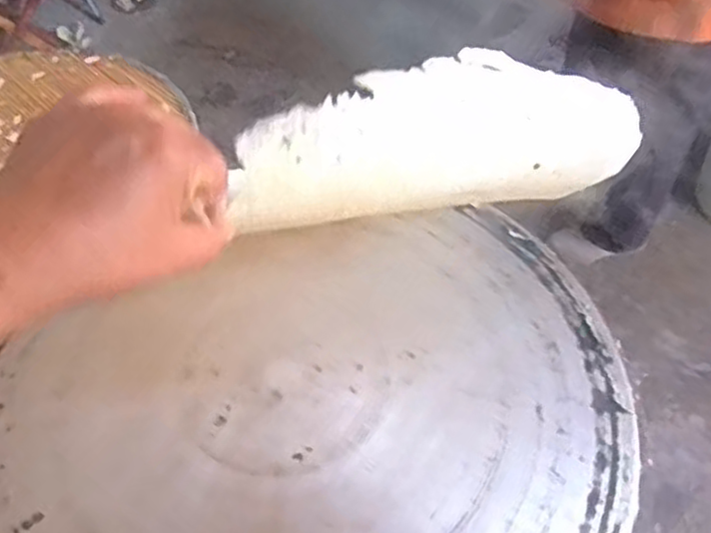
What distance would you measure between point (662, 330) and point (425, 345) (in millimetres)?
1097

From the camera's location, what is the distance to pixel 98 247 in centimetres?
26.1

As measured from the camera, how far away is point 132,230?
0.27m

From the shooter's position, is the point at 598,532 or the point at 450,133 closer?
the point at 450,133

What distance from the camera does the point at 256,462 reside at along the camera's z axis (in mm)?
624

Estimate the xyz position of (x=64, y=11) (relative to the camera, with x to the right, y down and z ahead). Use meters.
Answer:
(-0.979, -0.858, 2.435)

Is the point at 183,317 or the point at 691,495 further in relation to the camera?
the point at 691,495

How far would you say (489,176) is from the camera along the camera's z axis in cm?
44.8

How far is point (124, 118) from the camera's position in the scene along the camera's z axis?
27.6 cm

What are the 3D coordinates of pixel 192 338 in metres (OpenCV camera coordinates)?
(-0.163, 0.072, 0.724)

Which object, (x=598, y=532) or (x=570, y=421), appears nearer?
(x=598, y=532)

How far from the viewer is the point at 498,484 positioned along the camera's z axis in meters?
0.61

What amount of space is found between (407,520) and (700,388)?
45.06 inches

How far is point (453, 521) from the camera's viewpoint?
592mm

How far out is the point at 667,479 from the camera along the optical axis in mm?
1362

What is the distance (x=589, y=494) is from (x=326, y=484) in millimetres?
223

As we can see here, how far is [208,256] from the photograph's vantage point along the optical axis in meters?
0.32

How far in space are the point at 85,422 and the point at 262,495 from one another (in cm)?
17.5

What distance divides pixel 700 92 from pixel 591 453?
0.93 meters

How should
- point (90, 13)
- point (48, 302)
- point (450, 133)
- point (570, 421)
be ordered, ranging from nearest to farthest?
point (48, 302) → point (450, 133) → point (570, 421) → point (90, 13)

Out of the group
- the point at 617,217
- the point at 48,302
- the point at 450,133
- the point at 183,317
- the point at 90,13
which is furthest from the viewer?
the point at 90,13

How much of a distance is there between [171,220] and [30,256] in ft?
0.18

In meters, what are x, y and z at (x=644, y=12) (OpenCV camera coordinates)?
(0.459, -0.404, 1.150)
